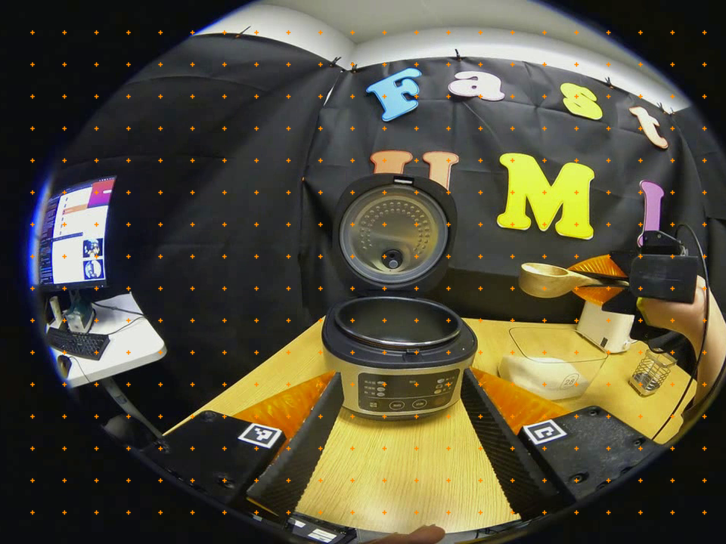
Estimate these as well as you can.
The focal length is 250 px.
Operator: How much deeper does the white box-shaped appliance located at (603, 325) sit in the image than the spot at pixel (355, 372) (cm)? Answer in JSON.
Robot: {"result_cm": 15.7}
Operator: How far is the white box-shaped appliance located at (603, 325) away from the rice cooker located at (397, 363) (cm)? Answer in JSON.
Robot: {"result_cm": 63.8}
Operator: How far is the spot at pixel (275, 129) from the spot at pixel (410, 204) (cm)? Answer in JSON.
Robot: {"result_cm": 77.4}
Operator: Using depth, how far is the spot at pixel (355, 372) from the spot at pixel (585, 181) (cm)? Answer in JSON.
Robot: {"result_cm": 83.8}
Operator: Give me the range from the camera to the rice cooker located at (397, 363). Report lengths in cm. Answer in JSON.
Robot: {"result_cm": 22.5}
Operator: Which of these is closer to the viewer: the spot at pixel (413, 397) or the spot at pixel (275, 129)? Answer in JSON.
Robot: {"result": "spot at pixel (413, 397)"}
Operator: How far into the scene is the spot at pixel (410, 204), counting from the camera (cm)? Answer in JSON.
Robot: {"result_cm": 37.6}
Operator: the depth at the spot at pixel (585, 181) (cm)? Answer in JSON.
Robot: {"result_cm": 44.4}
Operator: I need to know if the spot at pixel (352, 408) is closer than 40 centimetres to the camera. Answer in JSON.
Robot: {"result": true}
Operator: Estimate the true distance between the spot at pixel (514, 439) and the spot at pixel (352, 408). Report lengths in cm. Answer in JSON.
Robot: {"result_cm": 24.1}
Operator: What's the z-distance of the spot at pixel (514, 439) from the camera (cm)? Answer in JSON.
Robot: {"result_cm": 5.5}
